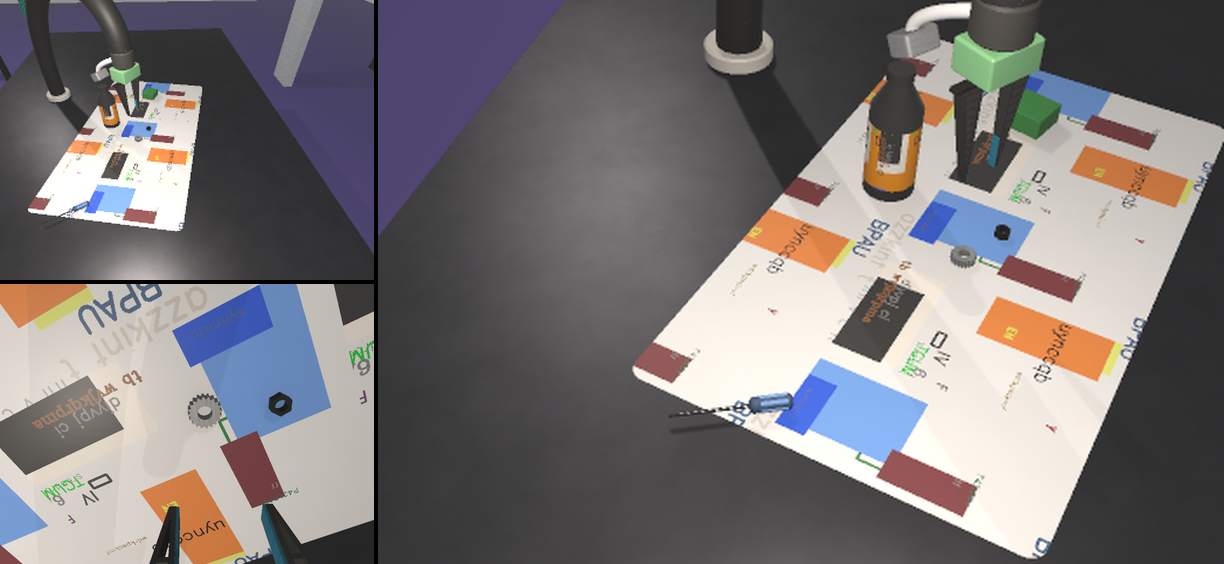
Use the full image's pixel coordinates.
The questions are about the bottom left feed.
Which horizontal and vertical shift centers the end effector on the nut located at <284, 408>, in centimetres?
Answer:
6.5 cm right, then 0.2 cm up
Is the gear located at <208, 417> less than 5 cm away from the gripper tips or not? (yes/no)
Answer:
no
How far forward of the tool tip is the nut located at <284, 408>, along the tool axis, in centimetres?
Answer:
11.5 cm
